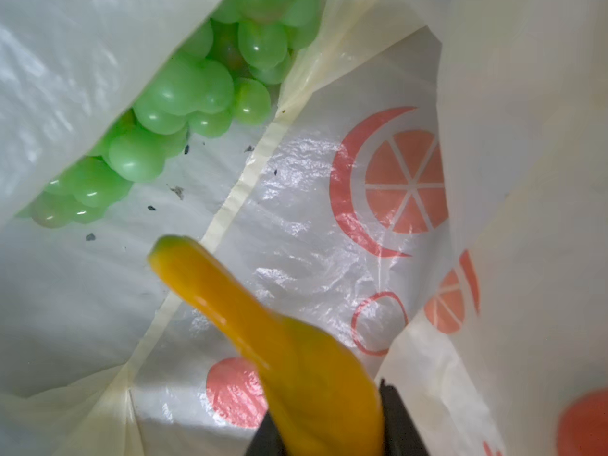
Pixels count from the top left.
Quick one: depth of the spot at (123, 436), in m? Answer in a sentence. Relative to the camera, the spot at (123, 436) sits at a depth of 0.215 meters.
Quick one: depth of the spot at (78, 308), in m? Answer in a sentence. Relative to the camera, the spot at (78, 308) sits at a depth of 0.200 meters.
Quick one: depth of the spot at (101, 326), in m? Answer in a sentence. Relative to the camera, the spot at (101, 326) sits at a depth of 0.200 meters.
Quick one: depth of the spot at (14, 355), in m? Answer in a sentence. Relative to the camera, the spot at (14, 355) sits at a depth of 0.217 meters.
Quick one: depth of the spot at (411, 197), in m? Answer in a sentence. Relative to the camera, the spot at (411, 197) sits at a depth of 0.150 meters.
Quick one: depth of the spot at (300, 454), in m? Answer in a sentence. Relative to the camera, the spot at (300, 454) sits at a depth of 0.073 meters.
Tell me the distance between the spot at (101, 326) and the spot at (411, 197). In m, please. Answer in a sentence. The distance of the spot at (101, 326) from the spot at (411, 197) is about 0.188 meters.
